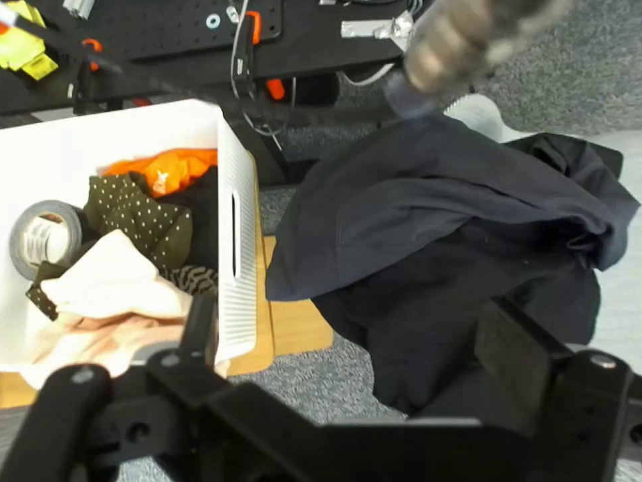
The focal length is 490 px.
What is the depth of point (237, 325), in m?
0.536
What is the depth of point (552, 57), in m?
1.275
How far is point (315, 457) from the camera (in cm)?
7.6
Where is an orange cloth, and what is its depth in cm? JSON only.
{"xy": [169, 169], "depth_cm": 63.1}
